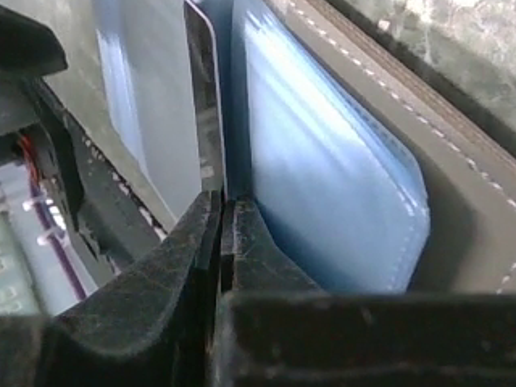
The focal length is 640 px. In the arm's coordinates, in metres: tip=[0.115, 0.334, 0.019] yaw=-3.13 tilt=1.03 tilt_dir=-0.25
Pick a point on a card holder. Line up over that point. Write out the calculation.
Card holder: pixel (339, 191)
Spot straight below the gripper: (269, 188)
Offset right in the image ≈ 0.033 m
Offset up in the image ≈ 0.031 m
Image right, in the arm's axes = (cos(yaw), sin(yaw)) = (cos(-3.13), sin(-3.13)) = (-1.000, -0.012)
Image up, in the arm's axes = (-sin(yaw), cos(yaw)) = (0.012, -1.000)
Move = offset right · image right + offset up · image up = 0.033 · (-1.000, -0.012) + 0.031 · (0.012, -1.000) = (-0.033, -0.031) m
New position = tip + move = (0.115, 0.334) + (-0.033, -0.031) = (0.082, 0.303) m
Distance to move = √((-0.033)² + (-0.031)²) = 0.045 m
Lined up to begin with (within 0.02 m)? 0.045 ≥ 0.02, so no
